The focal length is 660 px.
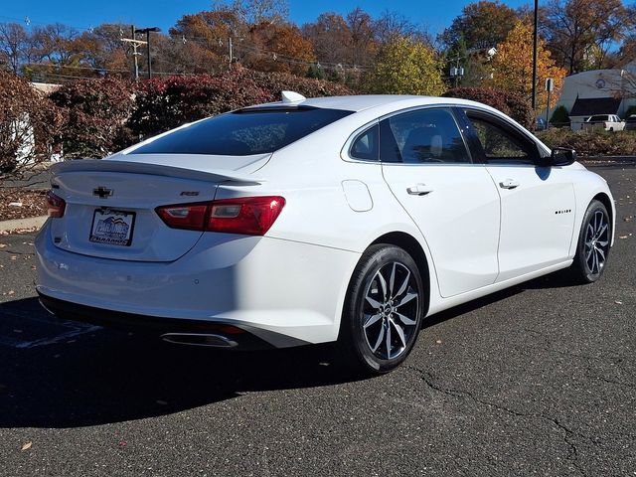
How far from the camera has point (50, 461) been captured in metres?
2.96

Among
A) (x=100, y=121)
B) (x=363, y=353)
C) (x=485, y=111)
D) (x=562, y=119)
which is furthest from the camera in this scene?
(x=562, y=119)

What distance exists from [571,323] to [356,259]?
220cm

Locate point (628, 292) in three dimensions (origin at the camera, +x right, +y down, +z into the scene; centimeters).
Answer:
(271, 47, 577)

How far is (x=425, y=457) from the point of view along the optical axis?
2.96 m

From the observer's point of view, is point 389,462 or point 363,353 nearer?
point 389,462

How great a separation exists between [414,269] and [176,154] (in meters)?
1.59

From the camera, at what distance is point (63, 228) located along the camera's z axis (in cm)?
378

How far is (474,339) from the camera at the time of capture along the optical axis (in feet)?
15.0

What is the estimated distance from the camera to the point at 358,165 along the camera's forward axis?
151 inches

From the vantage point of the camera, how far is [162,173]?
3.40 m

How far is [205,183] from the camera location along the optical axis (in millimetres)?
3307

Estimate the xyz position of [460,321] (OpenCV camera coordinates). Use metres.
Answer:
(1.08, 0.63, 5.00)

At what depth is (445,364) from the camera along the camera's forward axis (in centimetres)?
412

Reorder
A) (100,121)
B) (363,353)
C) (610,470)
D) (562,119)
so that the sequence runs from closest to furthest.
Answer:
(610,470), (363,353), (100,121), (562,119)

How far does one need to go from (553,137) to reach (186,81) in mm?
18983

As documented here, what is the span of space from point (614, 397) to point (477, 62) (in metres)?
76.3

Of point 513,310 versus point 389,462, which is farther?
point 513,310

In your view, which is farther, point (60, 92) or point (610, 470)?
point (60, 92)

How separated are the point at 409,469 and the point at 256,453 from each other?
69cm

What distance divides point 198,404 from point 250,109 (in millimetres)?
2193

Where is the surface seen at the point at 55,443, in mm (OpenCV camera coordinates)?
(-1238, 966, 3117)

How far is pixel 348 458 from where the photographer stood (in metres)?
2.95
